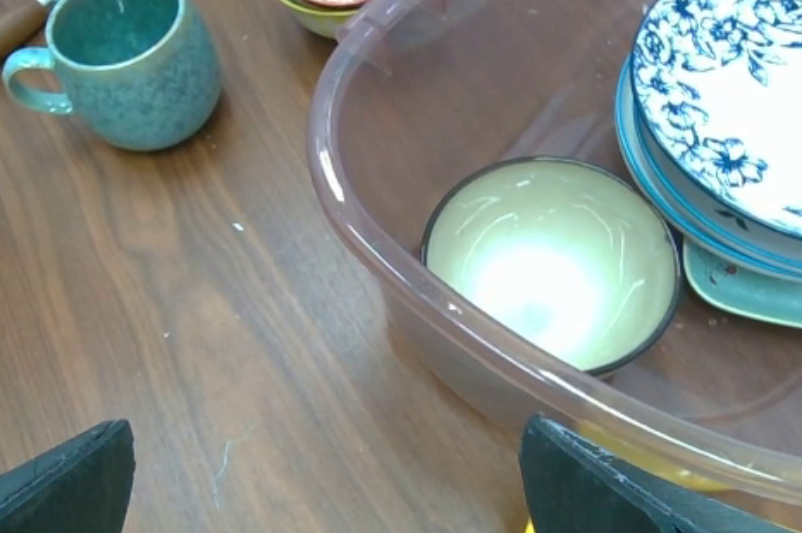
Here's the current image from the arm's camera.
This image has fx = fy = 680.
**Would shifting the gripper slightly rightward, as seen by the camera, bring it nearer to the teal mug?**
no

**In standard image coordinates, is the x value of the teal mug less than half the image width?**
yes

